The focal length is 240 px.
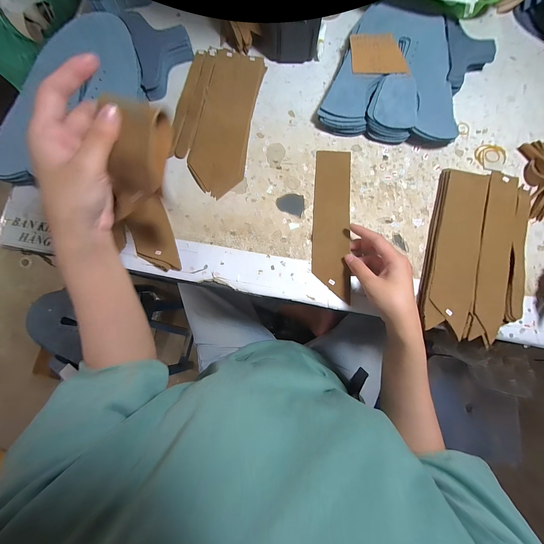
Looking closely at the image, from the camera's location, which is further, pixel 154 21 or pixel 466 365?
pixel 466 365

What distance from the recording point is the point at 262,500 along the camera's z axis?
0.146 m

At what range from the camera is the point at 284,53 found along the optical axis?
382 millimetres

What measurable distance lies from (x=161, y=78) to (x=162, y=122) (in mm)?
263

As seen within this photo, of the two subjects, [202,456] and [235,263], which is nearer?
[202,456]

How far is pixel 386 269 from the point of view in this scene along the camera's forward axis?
29.0 cm

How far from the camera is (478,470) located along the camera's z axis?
0.889 feet

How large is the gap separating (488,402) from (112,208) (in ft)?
2.917

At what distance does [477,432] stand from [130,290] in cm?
86.3

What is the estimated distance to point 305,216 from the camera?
0.360 metres

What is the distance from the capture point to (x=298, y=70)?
1.315ft

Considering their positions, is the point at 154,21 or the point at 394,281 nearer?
the point at 394,281

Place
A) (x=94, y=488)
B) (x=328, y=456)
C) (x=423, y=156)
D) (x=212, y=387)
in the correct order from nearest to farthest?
(x=94, y=488) → (x=328, y=456) → (x=212, y=387) → (x=423, y=156)

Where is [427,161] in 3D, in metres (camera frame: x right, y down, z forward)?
(0.248, -0.176, 0.377)

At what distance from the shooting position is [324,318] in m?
0.564

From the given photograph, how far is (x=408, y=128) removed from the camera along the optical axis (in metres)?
0.354

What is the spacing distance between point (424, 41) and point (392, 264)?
0.383 m

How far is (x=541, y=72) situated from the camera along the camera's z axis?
0.402m

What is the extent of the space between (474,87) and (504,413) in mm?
744

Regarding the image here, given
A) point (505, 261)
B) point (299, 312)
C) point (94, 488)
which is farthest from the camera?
point (299, 312)

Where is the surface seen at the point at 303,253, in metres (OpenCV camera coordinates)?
(0.047, -0.028, 0.351)

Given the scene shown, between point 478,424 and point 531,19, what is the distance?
85.1cm

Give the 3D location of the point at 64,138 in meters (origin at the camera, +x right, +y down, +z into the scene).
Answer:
(-0.168, -0.108, 0.192)
